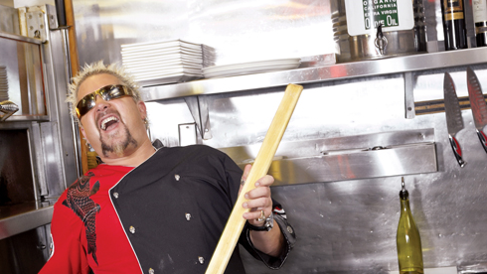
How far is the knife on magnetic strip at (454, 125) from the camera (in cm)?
280.7
